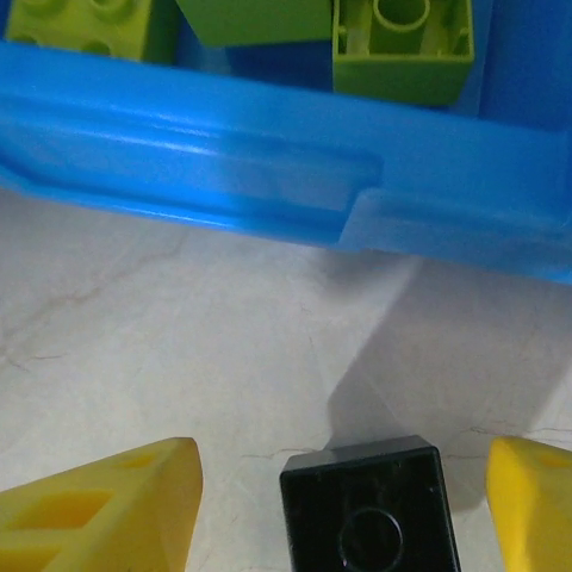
Q1. Which way, right or left, should the robot turn its wrist to bring the lime green bricks to the middle of the picture?
A. right B. left
A1. A

Q2. After spinning the image a half circle, would the lime green bricks lie left or right of centre?
A. right B. left
A2. B

